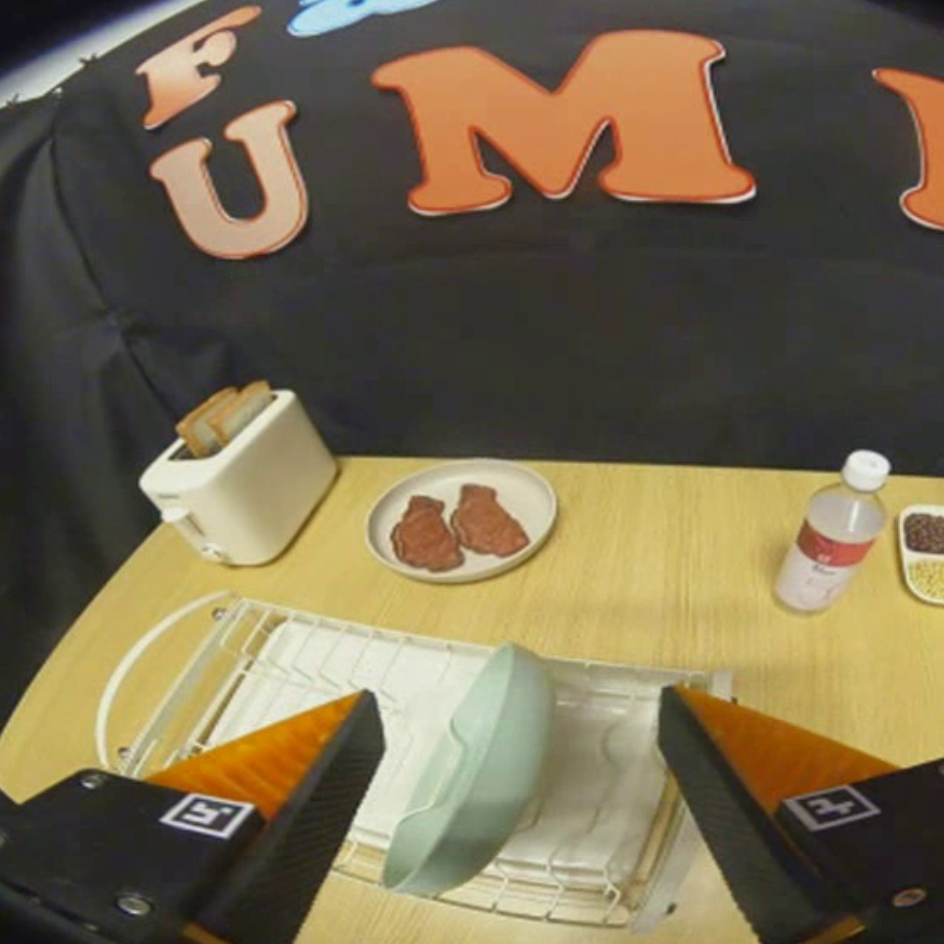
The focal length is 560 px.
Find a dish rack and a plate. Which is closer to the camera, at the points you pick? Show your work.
Dish rack: at (590, 868), depth: about 29.4 cm
Plate: at (522, 486), depth: about 62.4 cm
Comparison: 29.4 < 62.4
Closer to the camera: dish rack
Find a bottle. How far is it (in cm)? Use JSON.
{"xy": [846, 516], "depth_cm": 34.5}
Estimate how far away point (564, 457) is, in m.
0.735
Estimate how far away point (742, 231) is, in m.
0.441
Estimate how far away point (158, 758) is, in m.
0.401
